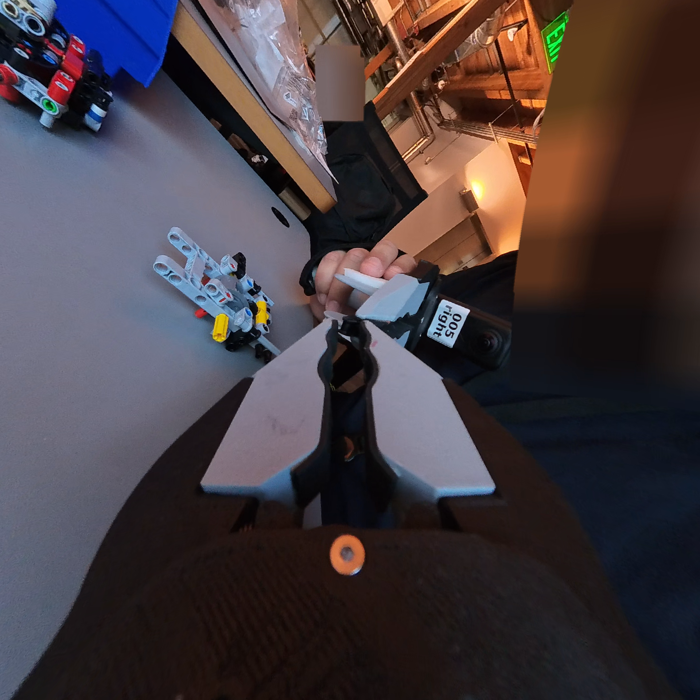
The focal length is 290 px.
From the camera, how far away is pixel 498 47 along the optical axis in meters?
3.733

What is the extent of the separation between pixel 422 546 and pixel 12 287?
162 mm

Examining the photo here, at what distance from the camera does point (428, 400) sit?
8.7 cm

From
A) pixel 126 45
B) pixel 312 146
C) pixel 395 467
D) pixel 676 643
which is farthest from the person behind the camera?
pixel 312 146

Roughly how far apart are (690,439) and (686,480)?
1.33 inches

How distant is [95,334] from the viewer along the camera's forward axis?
0.411ft

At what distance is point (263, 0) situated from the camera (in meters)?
0.446

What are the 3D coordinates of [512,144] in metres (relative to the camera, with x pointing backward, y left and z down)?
(-4.563, -2.518, -3.186)

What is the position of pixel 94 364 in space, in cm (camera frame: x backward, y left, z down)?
(-11.8, 10.3, 0.6)

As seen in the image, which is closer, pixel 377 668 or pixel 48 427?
pixel 377 668

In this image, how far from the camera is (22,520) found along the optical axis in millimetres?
81

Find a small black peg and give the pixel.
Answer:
(349, 326)

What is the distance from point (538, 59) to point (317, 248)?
4609 mm

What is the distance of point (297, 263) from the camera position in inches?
15.30

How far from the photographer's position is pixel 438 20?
419.4 cm

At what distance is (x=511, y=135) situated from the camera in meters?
3.990

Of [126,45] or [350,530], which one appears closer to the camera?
[350,530]

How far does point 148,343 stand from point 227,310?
47mm
